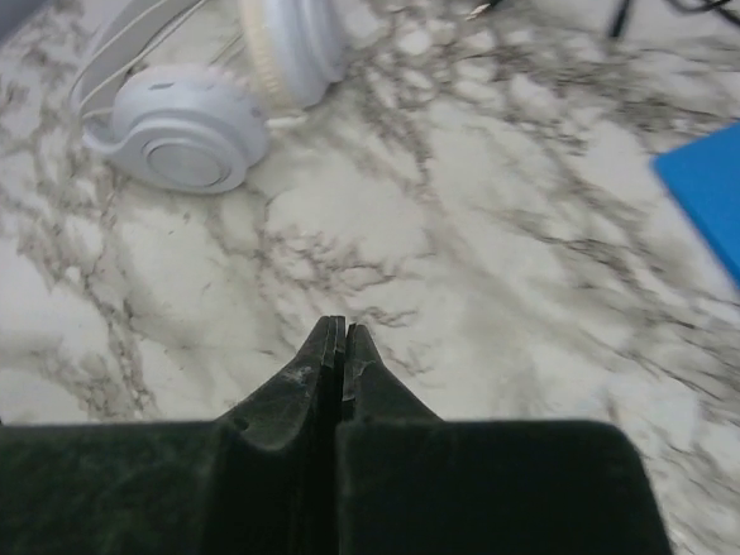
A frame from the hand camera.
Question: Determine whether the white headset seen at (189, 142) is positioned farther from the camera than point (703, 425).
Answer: Yes.

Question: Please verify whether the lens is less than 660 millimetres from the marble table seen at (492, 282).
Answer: Yes.

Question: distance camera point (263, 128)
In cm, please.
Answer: About 28.9 centimetres.

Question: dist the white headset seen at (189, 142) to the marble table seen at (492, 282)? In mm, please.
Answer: About 184 millimetres.

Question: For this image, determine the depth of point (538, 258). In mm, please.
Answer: About 273 millimetres.

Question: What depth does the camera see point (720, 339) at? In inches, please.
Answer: About 9.6 inches.

